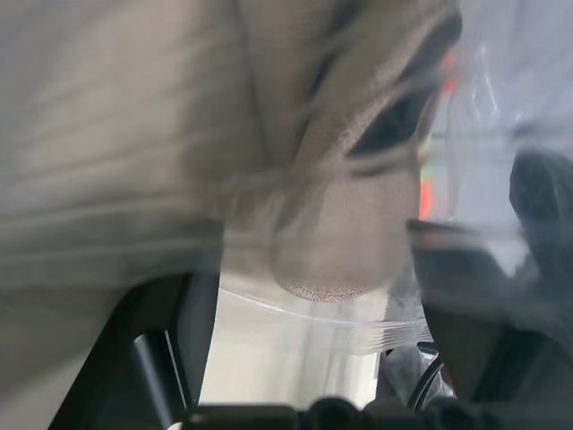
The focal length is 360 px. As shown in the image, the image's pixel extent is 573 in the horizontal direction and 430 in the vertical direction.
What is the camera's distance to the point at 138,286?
67mm

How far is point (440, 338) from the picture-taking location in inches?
3.08

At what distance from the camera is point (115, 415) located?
6.7cm

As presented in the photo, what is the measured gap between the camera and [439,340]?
0.262 ft

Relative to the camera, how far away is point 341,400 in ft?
0.212

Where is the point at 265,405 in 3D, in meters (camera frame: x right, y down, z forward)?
(-0.004, 0.032, 0.058)

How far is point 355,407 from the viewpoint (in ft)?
0.204

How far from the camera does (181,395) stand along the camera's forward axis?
0.069 m

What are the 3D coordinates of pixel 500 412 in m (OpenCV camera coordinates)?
(0.033, 0.030, 0.053)

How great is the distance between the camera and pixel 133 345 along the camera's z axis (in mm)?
64

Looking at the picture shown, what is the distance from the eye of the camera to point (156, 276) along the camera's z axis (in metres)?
0.070
